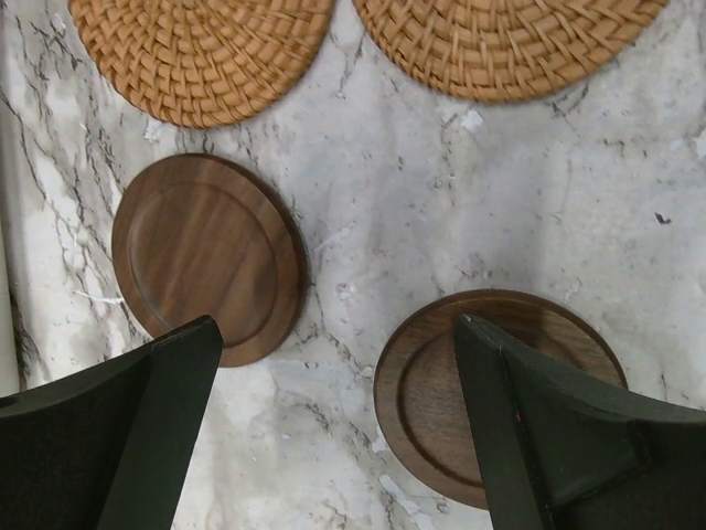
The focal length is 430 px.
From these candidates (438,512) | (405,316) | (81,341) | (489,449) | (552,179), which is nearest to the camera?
(489,449)

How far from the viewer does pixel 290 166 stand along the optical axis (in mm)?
161

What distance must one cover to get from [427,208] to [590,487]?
102mm

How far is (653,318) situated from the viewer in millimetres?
141

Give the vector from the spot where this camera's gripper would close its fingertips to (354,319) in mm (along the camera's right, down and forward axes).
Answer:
(6, 1, 21)

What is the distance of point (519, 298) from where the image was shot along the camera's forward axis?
145 mm

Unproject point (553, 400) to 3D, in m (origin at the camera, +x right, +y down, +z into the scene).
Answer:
(0.035, 0.023, 0.078)

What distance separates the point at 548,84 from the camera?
127 mm

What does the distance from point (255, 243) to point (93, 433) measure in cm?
9.8

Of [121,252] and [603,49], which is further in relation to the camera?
[121,252]

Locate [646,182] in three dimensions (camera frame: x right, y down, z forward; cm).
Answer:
(8.9, -2.7, 13.1)

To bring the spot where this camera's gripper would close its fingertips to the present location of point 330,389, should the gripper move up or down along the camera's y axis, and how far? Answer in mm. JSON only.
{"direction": "down", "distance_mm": 31}

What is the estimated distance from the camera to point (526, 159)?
13.9cm

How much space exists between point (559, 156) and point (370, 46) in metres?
0.071

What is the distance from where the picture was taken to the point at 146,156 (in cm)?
17.7

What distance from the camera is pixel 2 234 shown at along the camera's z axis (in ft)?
0.688

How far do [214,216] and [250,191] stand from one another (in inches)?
0.79

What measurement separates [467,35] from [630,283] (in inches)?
3.70

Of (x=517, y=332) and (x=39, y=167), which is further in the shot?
(x=39, y=167)

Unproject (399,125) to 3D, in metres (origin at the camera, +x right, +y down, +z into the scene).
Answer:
(0.015, -0.049, 0.147)

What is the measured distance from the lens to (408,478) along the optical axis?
0.184 m

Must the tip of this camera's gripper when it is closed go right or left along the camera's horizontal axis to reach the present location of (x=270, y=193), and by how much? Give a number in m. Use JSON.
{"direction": "left", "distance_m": 0.025}

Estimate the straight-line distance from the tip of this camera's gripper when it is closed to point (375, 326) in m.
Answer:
0.025

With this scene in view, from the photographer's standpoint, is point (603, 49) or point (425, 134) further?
point (425, 134)

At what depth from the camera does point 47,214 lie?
19.9 cm

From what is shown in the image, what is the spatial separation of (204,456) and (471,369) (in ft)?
0.496

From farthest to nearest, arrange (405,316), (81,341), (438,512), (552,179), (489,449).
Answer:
(81,341) → (438,512) → (405,316) → (552,179) → (489,449)
